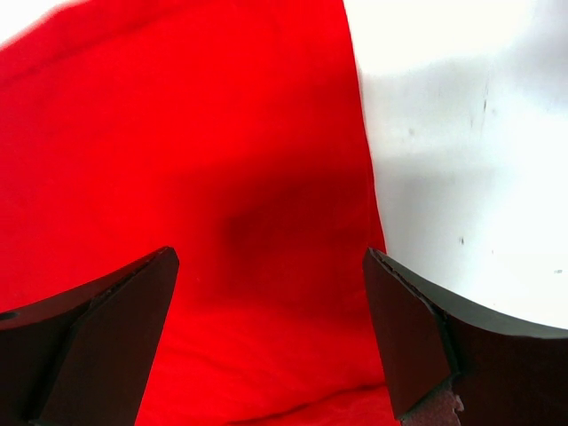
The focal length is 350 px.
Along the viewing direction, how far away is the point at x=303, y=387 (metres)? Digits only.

0.23

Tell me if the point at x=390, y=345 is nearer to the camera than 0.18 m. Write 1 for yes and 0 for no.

1

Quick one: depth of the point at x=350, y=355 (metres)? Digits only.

0.21

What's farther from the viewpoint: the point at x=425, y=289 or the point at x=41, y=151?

point at x=41, y=151

